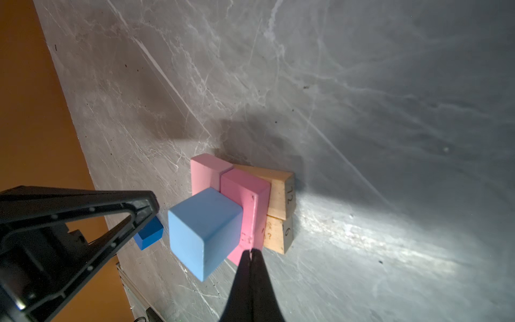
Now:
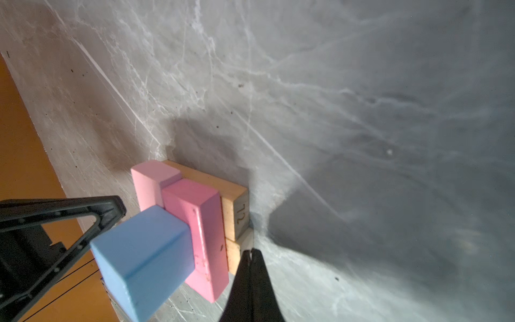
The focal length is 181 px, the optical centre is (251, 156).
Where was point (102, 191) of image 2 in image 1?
[136, 178]
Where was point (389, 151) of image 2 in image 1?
[446, 149]
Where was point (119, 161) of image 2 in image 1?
[161, 149]
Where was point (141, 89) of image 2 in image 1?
[200, 86]
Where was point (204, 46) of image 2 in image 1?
[273, 52]
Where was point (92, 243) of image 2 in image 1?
[170, 211]
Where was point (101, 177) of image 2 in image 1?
[138, 164]
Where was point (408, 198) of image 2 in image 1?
[460, 189]
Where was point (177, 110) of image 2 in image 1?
[236, 106]
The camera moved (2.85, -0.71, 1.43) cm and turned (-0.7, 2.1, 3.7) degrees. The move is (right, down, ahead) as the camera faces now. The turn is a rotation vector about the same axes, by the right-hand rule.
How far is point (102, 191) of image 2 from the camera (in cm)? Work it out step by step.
Same point in image 1: (136, 178)
Lens distortion: small
With the camera's turn undone = (136, 178) rotated by (0.7, -2.1, -3.7) degrees = (128, 184)
Shift in x = 128 - 102 = 26 px
Pixels from centre = 128 - 251 = -123 px
Depth = (focal length * move right - pixels from centre * move ahead) / shift = (181 * 2.85 - (-123) * 1.43) / 26 = (515.85 - (-175.89)) / 26 = 691.74 / 26 = 26.6 cm
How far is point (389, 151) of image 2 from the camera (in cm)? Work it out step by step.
Same point in image 1: (446, 149)
Lens distortion: small
With the camera's turn undone = (446, 149) rotated by (0.7, -2.1, -3.7) degrees = (431, 135)
Shift in x = 431 - 389 = 42 px
Pixels from centre = 431 - 251 = 180 px
Depth = (focal length * move right - pixels from centre * move ahead) / shift = (181 * 2.85 - 180 * 1.43) / 42 = (515.85 - 257.4) / 42 = 258.45 / 42 = 6.2 cm
